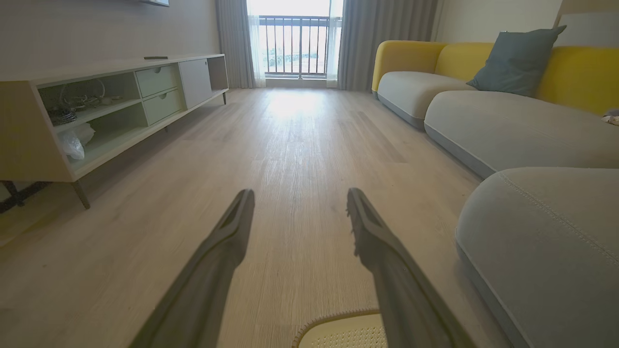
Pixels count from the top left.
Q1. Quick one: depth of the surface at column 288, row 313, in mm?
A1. About 581 mm.

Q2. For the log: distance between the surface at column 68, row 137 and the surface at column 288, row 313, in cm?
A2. ~104.1 cm

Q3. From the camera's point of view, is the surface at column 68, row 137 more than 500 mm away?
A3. Yep.

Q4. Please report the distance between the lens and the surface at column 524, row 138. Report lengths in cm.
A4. It's 90.9 cm away.

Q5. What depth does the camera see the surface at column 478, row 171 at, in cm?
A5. It's about 115.6 cm away.

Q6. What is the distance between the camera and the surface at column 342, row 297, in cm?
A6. About 62.2 cm from the camera.

